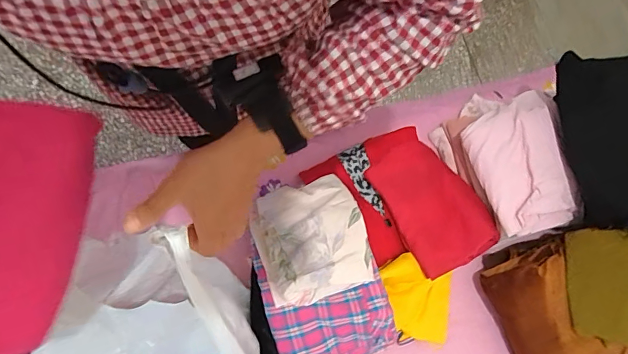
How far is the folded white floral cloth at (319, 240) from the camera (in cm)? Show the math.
Edges: (285, 185), (323, 298)
Actual size: about 18.9 cm
Size in pixels = sqrt((323 - 285)^2 + (298 - 185)^2) = 119 px
Focal length: about 410 px
Depth = focal length * actual size / size in pixels = 410 * 18.9 / 119 = 65.1 cm
